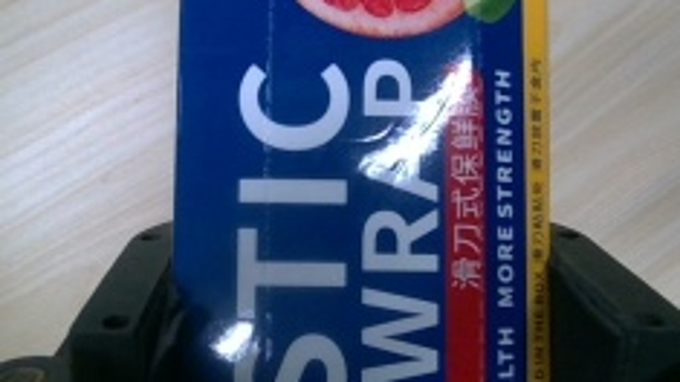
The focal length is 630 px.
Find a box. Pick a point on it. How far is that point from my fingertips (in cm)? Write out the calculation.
Where the fingertips would meet: at (343, 267), depth: about 11.4 cm
Box: at (363, 177), depth: about 8.6 cm
Ahead = object depth - fingertip depth = 8.6 - 11.4 = -2.8 cm
Right of the fingertips: about 0.0 cm
Down from the fingertips: about -1.4 cm
Distance = sqrt(ahead^2 + right^2 + down^2) = sqrt((-2.8)^2 + 0.0^2 + (-1.4)^2) = 3.1 cm
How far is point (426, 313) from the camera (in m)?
0.084
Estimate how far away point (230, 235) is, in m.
0.085
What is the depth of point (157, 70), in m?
0.271
